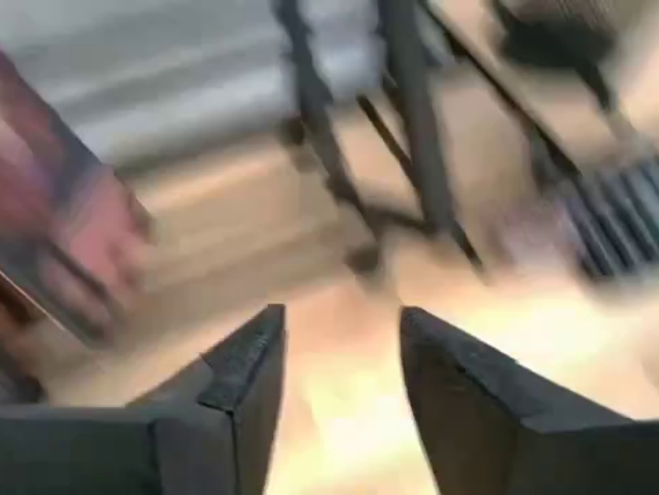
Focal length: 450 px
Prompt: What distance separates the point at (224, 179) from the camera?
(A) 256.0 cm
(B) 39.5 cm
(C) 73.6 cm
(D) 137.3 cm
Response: (B) 39.5 cm

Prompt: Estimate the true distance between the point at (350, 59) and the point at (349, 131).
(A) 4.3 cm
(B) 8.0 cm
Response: (B) 8.0 cm

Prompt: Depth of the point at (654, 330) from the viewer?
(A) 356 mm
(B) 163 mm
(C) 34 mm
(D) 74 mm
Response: (A) 356 mm

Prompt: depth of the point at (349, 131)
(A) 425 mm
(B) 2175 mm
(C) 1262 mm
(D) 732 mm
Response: (A) 425 mm

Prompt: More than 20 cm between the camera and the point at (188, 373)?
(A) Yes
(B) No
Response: (B) No

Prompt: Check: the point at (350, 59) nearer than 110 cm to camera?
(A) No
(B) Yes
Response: (B) Yes

